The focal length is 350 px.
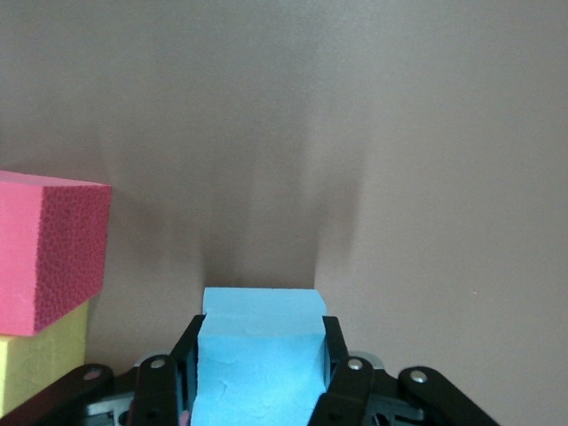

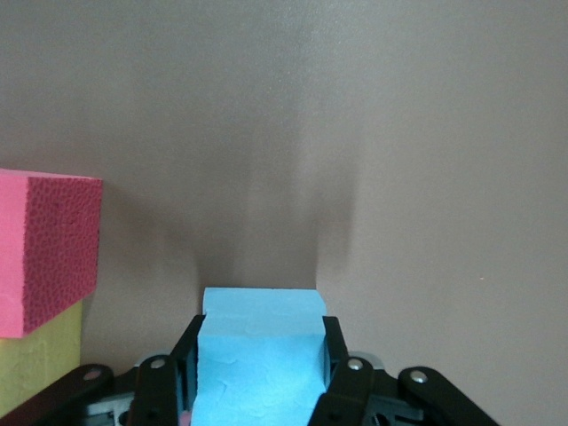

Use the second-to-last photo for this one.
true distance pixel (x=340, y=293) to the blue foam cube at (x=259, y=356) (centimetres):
8.3
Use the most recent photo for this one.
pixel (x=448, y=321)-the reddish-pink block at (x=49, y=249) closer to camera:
reddish-pink block at (x=49, y=249)
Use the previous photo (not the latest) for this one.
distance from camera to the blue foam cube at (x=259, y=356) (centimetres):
12.8
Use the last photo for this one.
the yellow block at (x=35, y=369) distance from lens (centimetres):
14.6
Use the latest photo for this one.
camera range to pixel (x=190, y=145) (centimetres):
17.9
